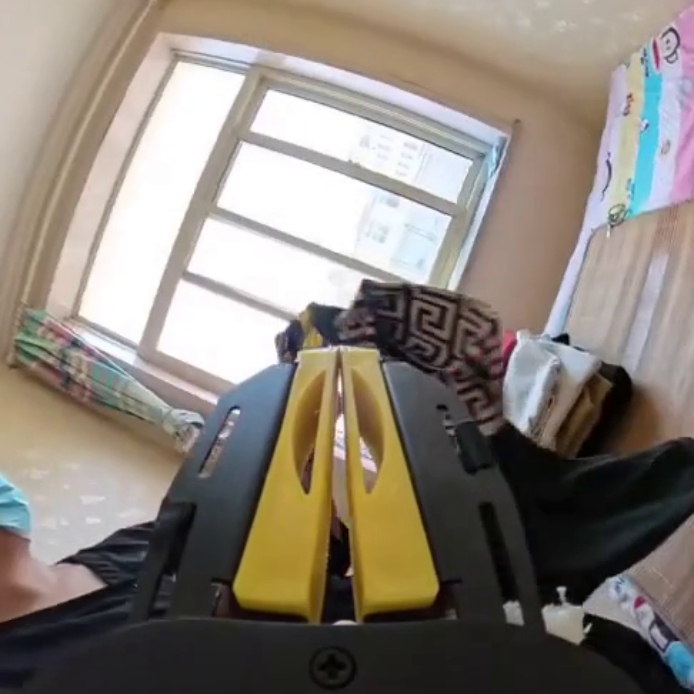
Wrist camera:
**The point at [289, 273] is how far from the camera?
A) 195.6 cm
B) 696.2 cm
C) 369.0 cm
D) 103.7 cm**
A

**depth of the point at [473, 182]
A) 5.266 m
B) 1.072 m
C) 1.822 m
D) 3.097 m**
C

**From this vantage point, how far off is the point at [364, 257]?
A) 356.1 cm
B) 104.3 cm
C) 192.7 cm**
C

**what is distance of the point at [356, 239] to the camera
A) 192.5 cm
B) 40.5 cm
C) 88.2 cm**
A

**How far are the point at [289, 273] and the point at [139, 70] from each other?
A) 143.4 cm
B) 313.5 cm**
A

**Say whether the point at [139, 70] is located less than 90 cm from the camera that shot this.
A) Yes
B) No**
B

